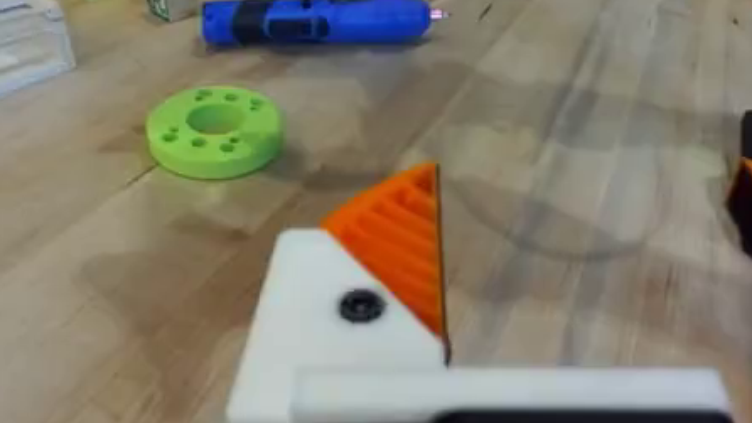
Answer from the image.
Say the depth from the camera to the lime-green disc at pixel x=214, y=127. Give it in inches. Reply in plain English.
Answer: The distance between the lens and the lime-green disc at pixel x=214, y=127 is 17.2 inches.
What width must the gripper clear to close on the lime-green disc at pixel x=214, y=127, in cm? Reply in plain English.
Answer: The lime-green disc at pixel x=214, y=127 measures 8.6 centimeters across.
